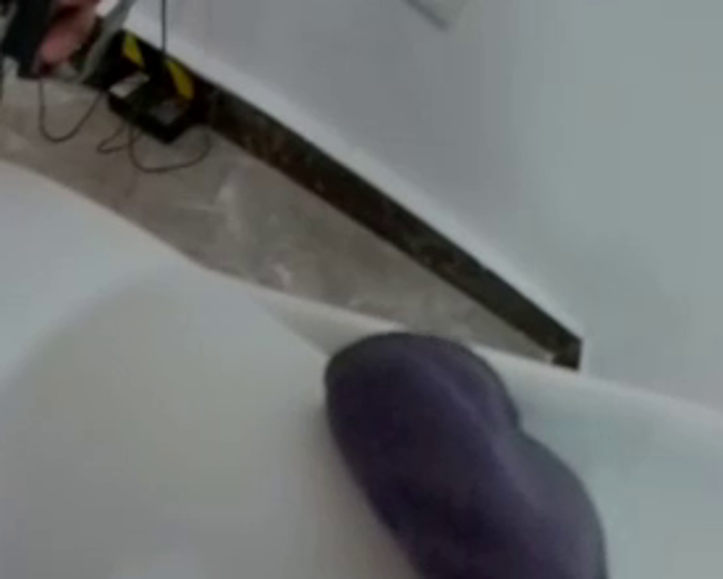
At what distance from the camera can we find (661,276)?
1.773 ft

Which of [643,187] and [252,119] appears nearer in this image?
[643,187]

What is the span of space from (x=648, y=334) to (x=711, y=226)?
220mm

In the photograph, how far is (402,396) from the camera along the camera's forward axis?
0.350ft

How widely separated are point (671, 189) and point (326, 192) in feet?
1.782

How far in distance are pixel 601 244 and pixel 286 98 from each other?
1.785 feet

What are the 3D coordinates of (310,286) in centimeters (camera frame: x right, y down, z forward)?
(-7.9, -0.5, 66.4)

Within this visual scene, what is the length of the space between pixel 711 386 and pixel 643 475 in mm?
526

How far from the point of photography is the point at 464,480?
8.7 centimetres

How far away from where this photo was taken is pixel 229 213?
670mm

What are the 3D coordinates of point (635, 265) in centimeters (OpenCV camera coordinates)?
(43.0, -6.4, 55.5)

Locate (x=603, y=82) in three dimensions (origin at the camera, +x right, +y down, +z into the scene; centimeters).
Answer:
(27.3, -28.6, 44.3)

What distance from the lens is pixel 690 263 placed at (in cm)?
50.1

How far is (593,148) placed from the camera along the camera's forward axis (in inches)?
19.53

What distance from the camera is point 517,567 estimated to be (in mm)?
69

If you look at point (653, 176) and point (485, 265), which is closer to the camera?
point (653, 176)

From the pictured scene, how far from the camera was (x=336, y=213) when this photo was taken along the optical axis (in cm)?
73.1

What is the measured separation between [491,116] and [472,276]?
11.16 inches

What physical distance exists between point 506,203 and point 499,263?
0.123 metres

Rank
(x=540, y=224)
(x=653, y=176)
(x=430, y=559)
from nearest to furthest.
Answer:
(x=430, y=559)
(x=653, y=176)
(x=540, y=224)

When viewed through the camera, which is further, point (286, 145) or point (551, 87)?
point (286, 145)

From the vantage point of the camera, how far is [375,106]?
2.022 feet

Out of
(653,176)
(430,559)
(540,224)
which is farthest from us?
(540,224)
